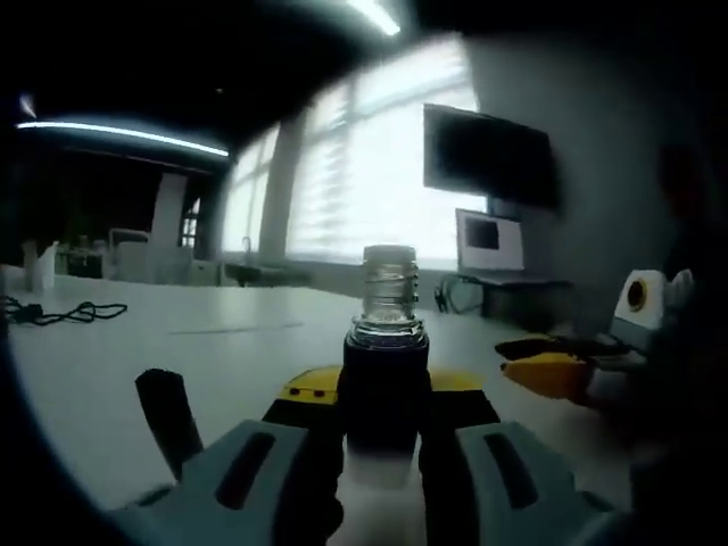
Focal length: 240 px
| range to point (360, 234) (feet) | 5.4 |
| distant one of point (274, 191), point (396, 82) | point (274, 191) |
| point (246, 253) depth value (feet) | 8.9 |
| direct distance point (274, 191)–point (295, 129) (feet) | 2.6 |
| depth order point (295, 129) vs point (497, 123) - farther | point (295, 129) |
| depth at point (463, 247) (feet) | 2.8 |
